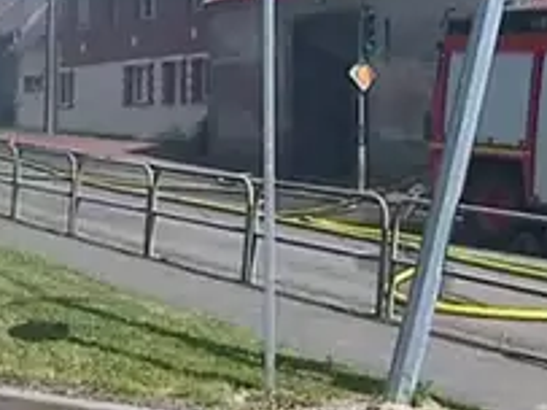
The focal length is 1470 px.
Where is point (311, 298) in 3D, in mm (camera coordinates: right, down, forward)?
(310, 758, 12057)

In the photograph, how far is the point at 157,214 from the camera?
13968mm

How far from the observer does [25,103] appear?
203ft

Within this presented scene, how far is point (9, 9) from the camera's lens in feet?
217

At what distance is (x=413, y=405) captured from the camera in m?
7.32

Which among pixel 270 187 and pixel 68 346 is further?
pixel 68 346

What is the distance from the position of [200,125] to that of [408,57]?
42.2ft

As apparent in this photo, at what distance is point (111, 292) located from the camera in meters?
11.5

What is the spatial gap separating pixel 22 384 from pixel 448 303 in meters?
4.70

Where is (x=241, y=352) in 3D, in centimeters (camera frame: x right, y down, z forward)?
(-19, 89, 899)

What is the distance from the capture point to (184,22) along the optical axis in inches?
1893

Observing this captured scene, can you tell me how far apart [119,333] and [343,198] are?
310 cm

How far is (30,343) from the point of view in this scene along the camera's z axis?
347 inches

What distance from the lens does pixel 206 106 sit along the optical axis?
44.7 m

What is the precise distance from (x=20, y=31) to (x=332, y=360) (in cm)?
5537

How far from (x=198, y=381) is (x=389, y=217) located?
3435mm

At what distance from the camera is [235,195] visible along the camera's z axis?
1420cm

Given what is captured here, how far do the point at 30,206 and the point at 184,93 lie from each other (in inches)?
1134

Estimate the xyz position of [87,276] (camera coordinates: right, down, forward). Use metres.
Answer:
(-1.58, 0.60, 12.60)
